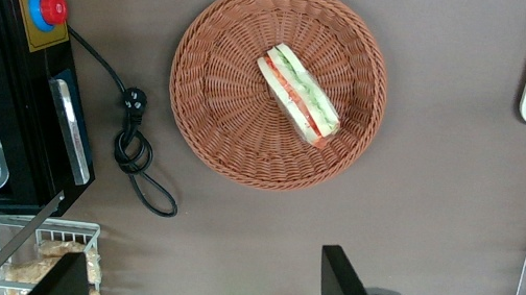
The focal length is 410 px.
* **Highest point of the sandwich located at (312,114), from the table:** 13.2 cm
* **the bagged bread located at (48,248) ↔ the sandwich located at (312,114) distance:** 51.5 cm
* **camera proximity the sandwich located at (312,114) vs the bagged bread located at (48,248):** the sandwich
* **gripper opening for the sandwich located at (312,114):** 5.2 cm
